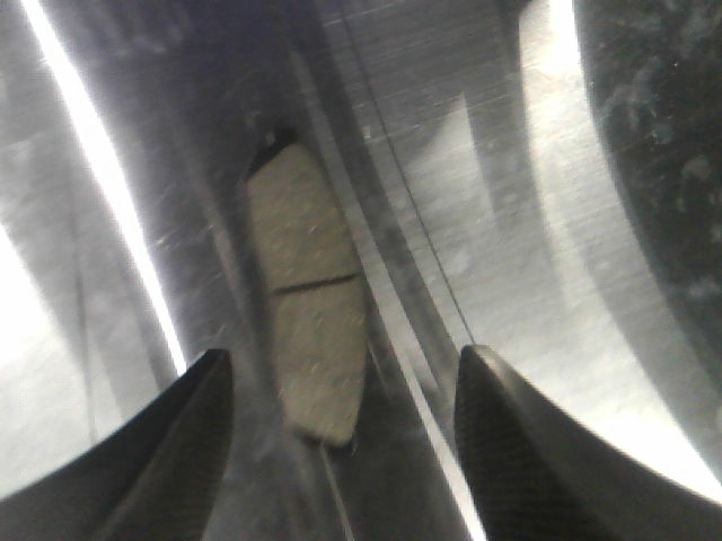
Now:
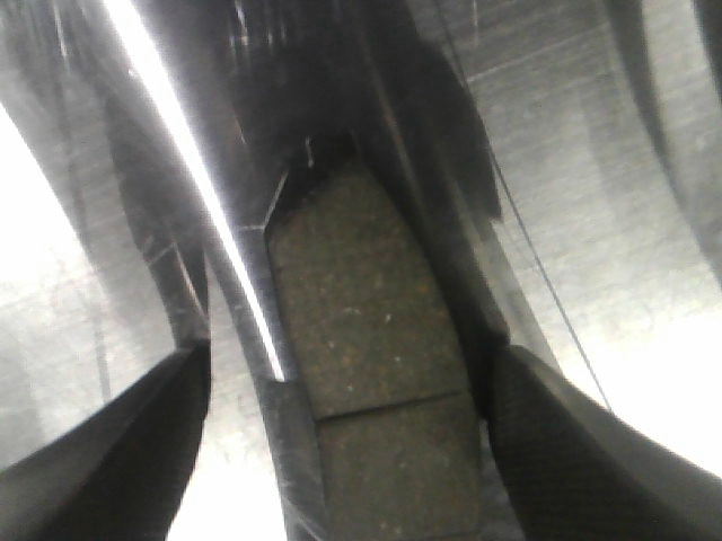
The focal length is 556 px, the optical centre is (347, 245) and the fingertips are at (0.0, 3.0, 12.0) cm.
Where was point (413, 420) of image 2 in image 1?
[326, 293]
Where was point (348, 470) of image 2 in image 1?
[286, 324]
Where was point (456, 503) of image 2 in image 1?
[351, 344]
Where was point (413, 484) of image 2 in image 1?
[326, 332]
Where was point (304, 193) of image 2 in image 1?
[266, 156]
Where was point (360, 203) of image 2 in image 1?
[298, 160]
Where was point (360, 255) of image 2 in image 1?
[297, 190]
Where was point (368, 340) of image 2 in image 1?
[300, 242]
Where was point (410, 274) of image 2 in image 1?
[325, 203]
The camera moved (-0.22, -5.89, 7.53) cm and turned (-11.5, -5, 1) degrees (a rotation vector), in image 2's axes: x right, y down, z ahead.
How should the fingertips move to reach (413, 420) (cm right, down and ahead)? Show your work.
Same point in image 1: (326, 293)
Lens distortion: small
Without the rotation = (326, 293) rotated by (11.5, 5, -1) degrees = (375, 181)
Disparity in y = 181 - 420 = -239 px
Pixels from centre = 181 - 245 = -64 px
Depth = (focal length * move down - pixels from centre * move ahead) / disparity = (556 * (-5.89) - (-64) * 7.53) / (-239) = (-3274.84 - (-481.92)) / (-239) = -2792.92 / (-239) = 11.7 cm
Right of the camera = (x - centre x) * depth / focal length = (413 - 347) * 11.7 / 556 = 1.4 cm
Down from the camera = (y - centre y) * depth / focal length = (420 - 245) * 11.7 / 556 = 3.7 cm
From the fingertips = (right, down, depth) - fingertips = (1.4, 3.7, 11.7) - (0.0, 3.0, 12.0) = (1.4, 0.7, -0.3) cm
Between the fingers? yes
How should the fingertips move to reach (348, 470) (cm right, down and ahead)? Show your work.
Same point in image 1: (286, 324)
Lens distortion: small
Without the rotation = (286, 324) rotated by (11.5, 5, -1) degrees = (336, 212)
Disparity in y = 212 - 470 = -258 px
Pixels from centre = 212 - 245 = -33 px
Depth = (focal length * move down - pixels from centre * move ahead) / disparity = (556 * (-5.89) - (-33) * 7.53) / (-258) = (-3274.84 - (-248.49)) / (-258) = -3026.35 / (-258) = 11.7 cm
Right of the camera = (x - centre x) * depth / focal length = (348 - 347) * 11.7 / 556 = 0.0 cm
Down from the camera = (y - centre y) * depth / focal length = (470 - 245) * 11.7 / 556 = 4.7 cm
From the fingertips = (right, down, depth) - fingertips = (0.0, 4.7, 11.7) - (0.0, 3.0, 12.0) = (0.0, 1.7, -0.3) cm
Between the fingers? maybe
